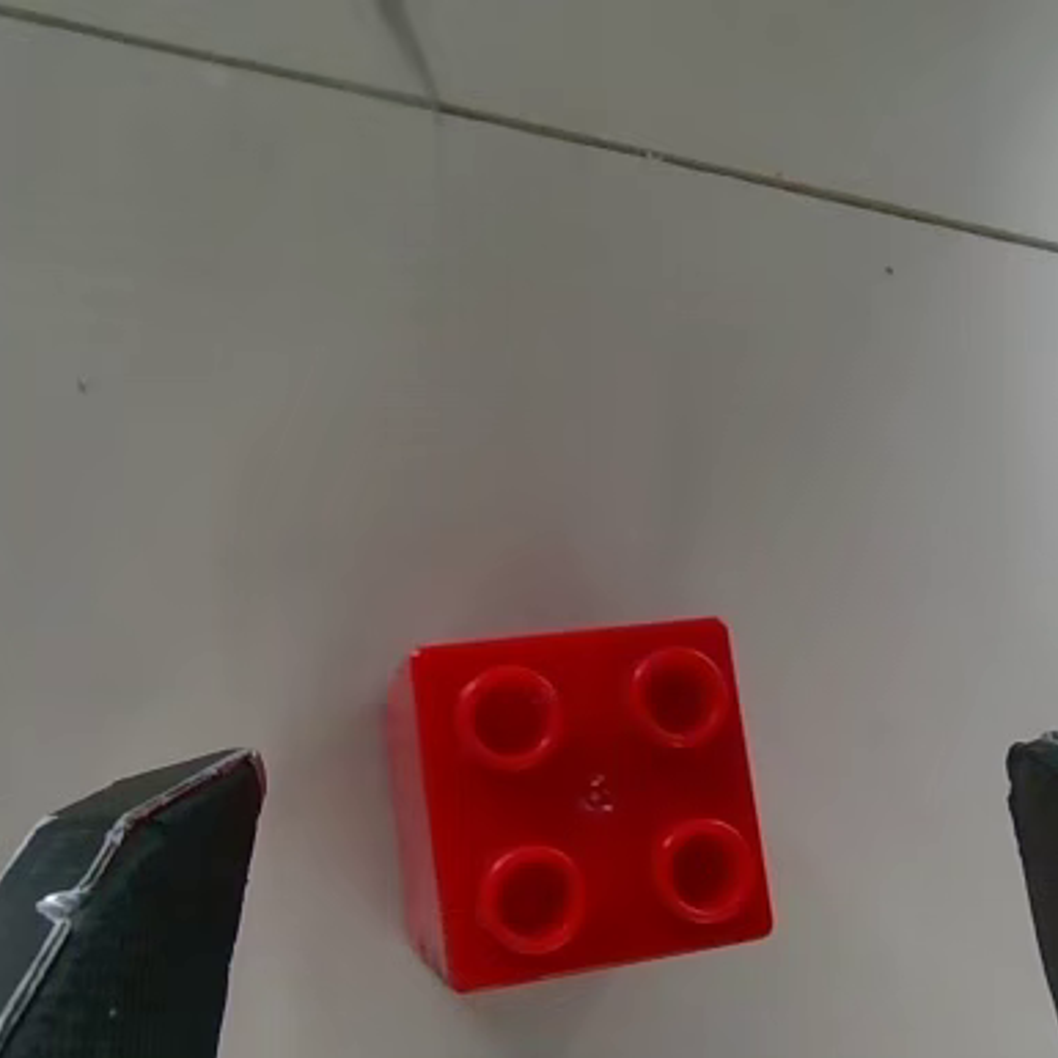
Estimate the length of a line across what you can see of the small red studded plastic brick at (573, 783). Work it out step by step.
Real size ~ 3.2 cm
Endpoints: (555, 634), (596, 970)
Size in the image = sqrt((596 - 555)**2 + (970 - 634)**2) = 338 px
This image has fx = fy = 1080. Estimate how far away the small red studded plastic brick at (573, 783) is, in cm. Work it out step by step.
Distance = focal length * real size / size in the image = 1080 * 3.2 / 338 = 10.2 cm
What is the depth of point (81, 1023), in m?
0.064
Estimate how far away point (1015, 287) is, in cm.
16.4
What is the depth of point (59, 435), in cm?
12.0
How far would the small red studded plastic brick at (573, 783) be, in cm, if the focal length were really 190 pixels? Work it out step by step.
Distance = focal length * real size / size in the image = 190 * 3.2 / 338 = 1.8 cm
